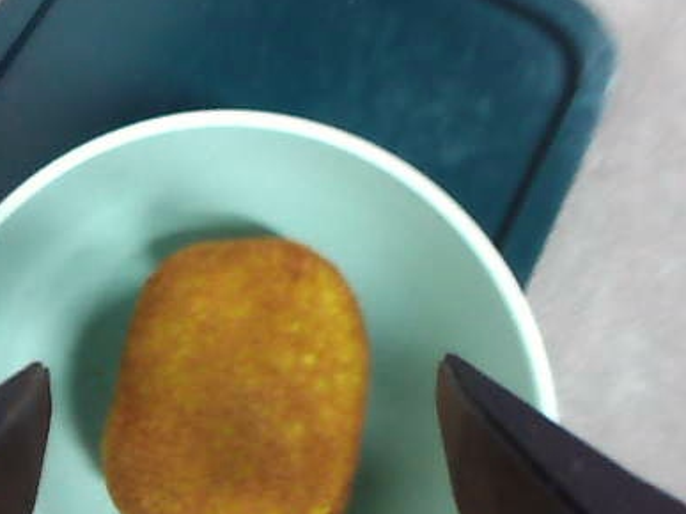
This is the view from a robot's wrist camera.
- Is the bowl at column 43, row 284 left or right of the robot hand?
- left
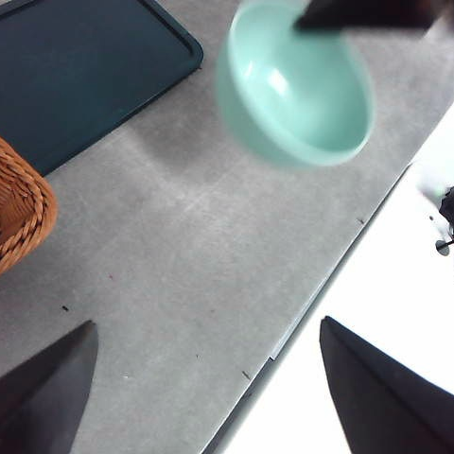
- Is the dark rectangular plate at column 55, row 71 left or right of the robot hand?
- left
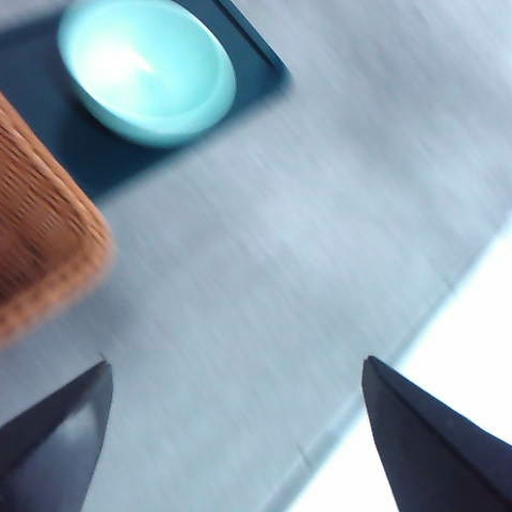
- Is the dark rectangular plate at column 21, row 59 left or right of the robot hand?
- left
